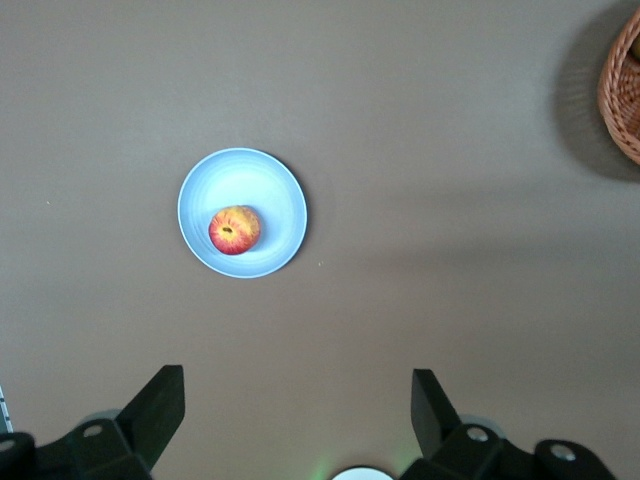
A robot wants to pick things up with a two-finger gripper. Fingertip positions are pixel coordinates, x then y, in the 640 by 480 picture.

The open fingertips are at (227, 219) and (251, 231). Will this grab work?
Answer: No

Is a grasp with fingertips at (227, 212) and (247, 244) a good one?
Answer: No

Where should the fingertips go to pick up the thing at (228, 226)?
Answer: [[220, 203], [254, 253]]

